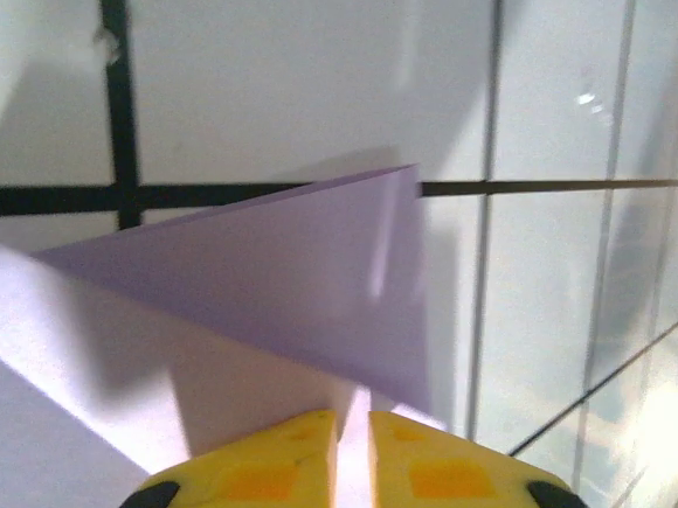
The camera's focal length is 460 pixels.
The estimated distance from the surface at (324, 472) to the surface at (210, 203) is 4.7 centimetres.
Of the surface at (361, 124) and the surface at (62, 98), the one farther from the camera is the surface at (361, 124).
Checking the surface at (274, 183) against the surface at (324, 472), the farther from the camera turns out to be the surface at (274, 183).
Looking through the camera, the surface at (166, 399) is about 7.9 centimetres away.
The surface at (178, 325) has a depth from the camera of 7.8 centimetres.
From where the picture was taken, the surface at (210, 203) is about 7.9 centimetres away.
